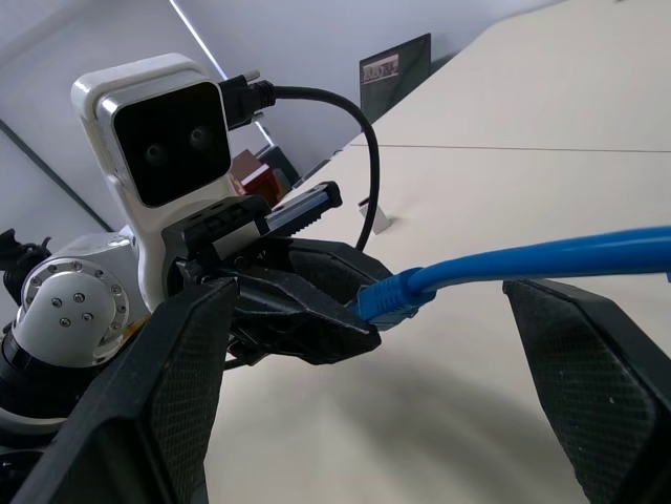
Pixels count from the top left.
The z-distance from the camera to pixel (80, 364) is 0.231 m.
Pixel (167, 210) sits 0.152 m from the camera.
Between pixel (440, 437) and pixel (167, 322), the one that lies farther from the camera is pixel (440, 437).
